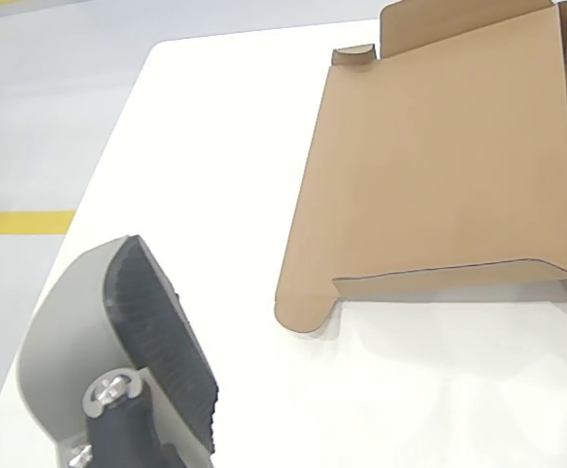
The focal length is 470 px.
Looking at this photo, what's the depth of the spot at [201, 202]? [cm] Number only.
54.6

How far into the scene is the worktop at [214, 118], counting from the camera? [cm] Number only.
60.9

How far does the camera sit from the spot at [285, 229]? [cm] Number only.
48.5

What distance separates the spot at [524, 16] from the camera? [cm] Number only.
44.1

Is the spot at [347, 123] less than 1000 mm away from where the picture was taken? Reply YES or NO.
YES

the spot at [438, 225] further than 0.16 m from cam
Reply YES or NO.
YES

